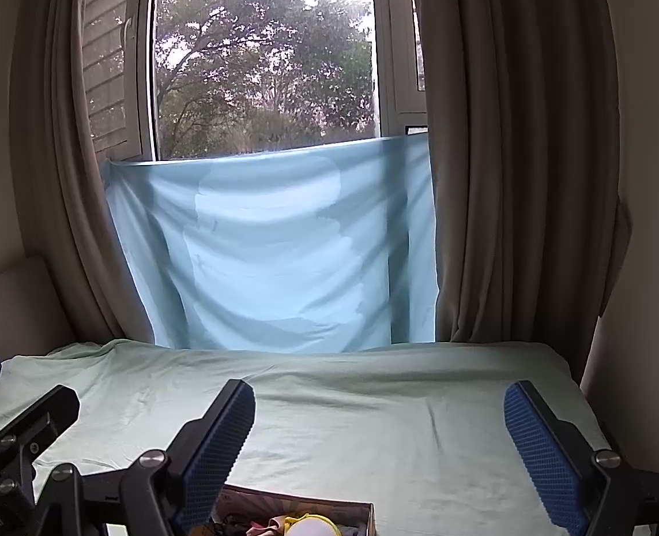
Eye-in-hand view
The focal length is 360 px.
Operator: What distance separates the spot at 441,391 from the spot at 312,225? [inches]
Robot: It comes to 25.4in.
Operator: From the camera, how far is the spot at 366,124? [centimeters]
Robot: About 105.3cm.
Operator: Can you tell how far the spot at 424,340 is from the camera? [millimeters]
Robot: About 1219mm from the camera.
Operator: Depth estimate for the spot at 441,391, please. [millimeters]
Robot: Around 821mm.
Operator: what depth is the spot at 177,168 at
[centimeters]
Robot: Estimated at 113.9cm.
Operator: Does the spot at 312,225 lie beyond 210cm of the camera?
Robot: No.
